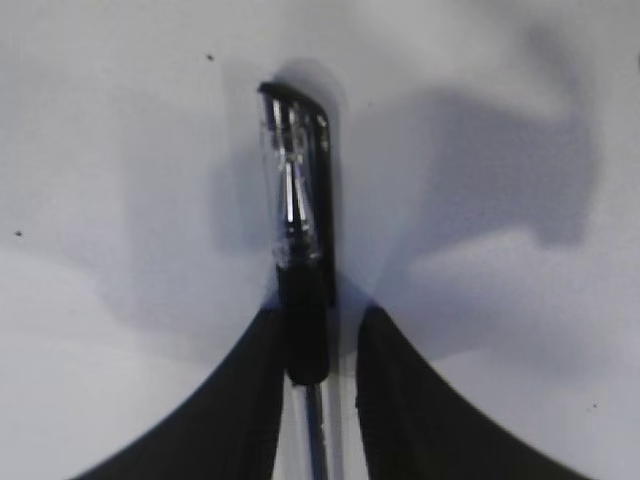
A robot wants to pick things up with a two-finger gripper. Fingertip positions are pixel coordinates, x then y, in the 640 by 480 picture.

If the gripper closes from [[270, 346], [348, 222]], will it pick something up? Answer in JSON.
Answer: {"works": false, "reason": "slips"}

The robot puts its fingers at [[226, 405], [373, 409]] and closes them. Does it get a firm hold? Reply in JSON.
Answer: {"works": false, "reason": "slips"}

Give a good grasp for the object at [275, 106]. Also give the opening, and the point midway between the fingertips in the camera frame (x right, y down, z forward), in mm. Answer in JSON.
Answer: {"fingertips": [[238, 279], [369, 284]], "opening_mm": 30, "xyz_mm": [-4, 14, 110]}

